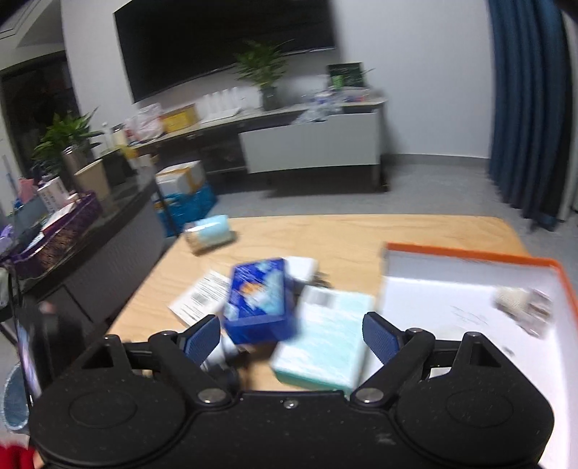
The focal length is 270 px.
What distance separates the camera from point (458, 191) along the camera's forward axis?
1.151m

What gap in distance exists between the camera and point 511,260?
22.2cm

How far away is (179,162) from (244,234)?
1187 mm

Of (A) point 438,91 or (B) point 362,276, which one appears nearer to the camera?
(B) point 362,276

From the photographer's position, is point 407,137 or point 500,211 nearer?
point 500,211

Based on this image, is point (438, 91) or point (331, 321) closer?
point (331, 321)

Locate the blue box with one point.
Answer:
(258, 299)

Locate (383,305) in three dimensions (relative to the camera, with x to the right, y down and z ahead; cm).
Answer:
(9.5, 5.3, 26.7)

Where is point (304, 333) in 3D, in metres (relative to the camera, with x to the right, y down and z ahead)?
(0.011, 0.068, 0.225)

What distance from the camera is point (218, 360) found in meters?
0.198

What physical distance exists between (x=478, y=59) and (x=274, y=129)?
1205 millimetres

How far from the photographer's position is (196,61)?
119.5cm

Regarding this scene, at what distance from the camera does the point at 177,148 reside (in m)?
1.305

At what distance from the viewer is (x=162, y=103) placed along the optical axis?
1.437m

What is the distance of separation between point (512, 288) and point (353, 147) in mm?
941

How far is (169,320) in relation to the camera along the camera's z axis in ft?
0.992

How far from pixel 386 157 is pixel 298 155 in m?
0.656

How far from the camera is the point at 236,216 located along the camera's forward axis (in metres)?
1.286
